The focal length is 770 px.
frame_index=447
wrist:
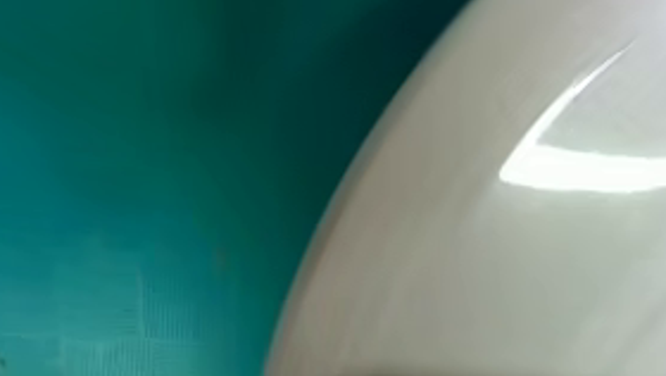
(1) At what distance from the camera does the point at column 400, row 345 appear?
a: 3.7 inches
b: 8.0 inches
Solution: a
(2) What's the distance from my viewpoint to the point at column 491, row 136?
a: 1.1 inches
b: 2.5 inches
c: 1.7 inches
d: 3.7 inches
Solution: d
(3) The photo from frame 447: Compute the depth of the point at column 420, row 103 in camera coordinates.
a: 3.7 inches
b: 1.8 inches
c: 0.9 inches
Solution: a
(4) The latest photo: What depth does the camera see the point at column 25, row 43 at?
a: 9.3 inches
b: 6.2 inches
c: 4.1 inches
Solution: c
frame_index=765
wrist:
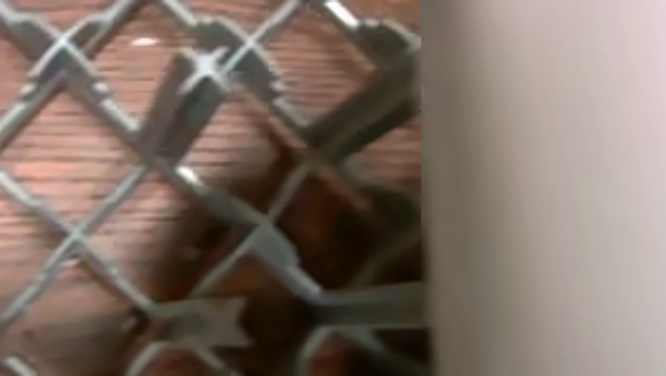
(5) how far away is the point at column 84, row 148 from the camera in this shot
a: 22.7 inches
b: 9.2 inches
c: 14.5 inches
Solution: b
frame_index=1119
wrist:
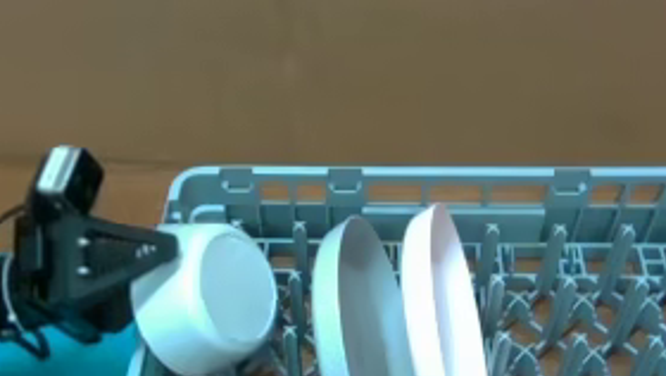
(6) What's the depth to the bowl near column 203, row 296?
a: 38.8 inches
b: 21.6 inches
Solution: b
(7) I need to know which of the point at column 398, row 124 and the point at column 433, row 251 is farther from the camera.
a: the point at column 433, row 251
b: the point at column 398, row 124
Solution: b
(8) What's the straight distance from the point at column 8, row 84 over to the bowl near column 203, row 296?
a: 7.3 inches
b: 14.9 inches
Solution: b
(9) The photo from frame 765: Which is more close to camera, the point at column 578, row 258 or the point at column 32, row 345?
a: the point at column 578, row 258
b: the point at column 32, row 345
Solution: a
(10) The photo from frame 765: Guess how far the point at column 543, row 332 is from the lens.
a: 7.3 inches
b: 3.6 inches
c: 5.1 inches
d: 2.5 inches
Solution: b
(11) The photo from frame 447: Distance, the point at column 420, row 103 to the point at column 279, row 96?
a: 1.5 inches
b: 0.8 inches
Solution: b
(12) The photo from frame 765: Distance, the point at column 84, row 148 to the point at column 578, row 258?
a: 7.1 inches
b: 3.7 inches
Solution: a
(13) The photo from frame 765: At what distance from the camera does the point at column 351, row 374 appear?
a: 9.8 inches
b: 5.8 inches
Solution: a
